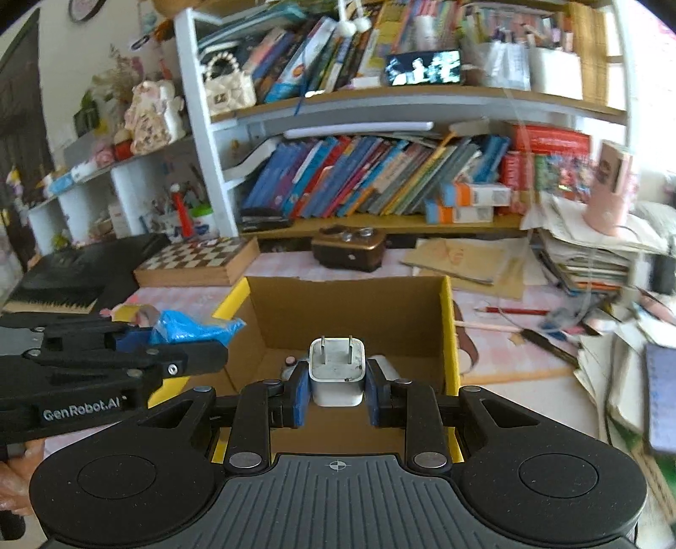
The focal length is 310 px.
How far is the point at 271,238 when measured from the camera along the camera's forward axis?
0.764 meters

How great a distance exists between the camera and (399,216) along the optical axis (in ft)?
2.311

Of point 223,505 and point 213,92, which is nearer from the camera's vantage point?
point 223,505

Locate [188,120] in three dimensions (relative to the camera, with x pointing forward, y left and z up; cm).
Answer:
(61.8, 36.5, 41.4)

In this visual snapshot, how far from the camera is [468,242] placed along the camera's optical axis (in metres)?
0.611

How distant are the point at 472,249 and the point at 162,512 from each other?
634mm

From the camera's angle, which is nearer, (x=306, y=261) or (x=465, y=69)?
(x=465, y=69)

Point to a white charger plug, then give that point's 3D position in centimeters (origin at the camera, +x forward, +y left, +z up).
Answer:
(336, 369), at (13.3, 0.1, -3.3)

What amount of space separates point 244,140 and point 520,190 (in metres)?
0.739

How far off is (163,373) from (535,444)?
0.478ft

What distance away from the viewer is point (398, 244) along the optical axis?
0.669 meters

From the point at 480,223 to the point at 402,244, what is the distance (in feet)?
0.579

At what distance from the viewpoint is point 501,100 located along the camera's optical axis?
0.467m

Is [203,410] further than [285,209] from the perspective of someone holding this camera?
No

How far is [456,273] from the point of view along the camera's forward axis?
1.704 feet

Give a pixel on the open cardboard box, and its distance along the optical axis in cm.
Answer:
[346,312], 36.5 cm

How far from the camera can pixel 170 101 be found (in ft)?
1.821

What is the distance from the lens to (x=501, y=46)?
1.251ft

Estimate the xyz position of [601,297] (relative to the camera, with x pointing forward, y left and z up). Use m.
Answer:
(0.391, -0.432, -0.009)
